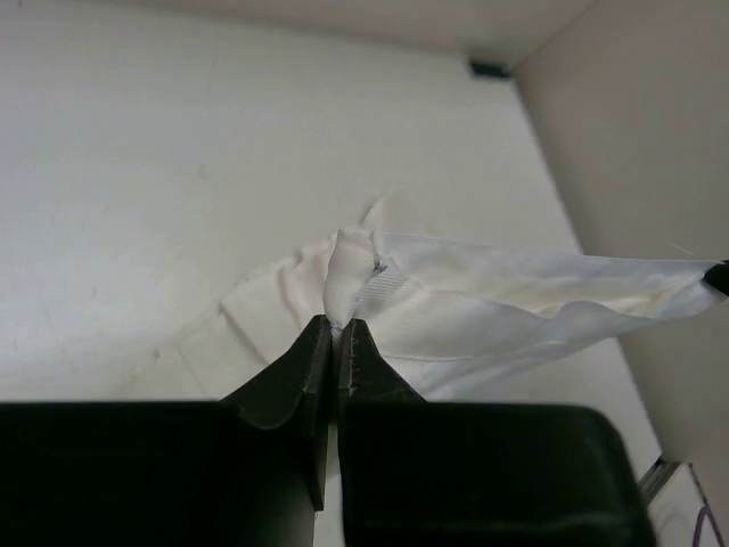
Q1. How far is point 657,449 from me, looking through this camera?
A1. Its depth is about 70cm.

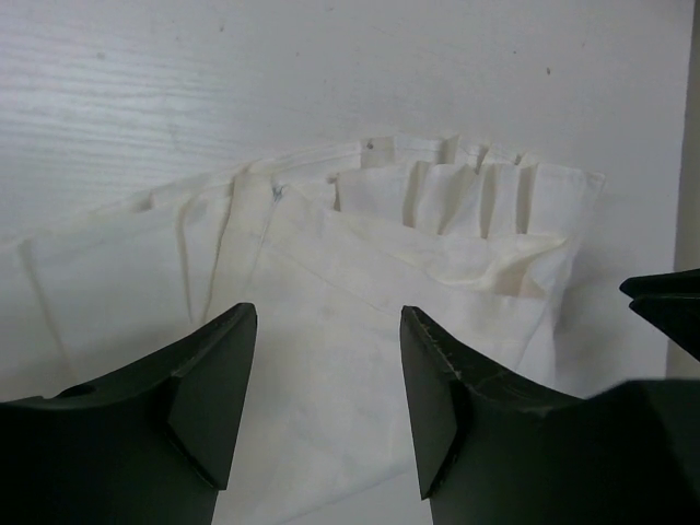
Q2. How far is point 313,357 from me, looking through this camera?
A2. Its depth is about 25cm.

